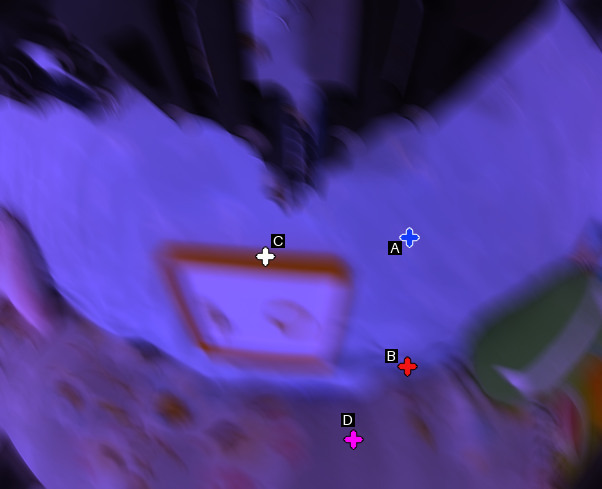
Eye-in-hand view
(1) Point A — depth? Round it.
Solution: ~21 cm
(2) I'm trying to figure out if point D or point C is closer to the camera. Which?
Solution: Point C
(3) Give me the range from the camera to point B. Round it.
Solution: ~38 cm
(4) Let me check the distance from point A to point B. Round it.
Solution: ~31 cm
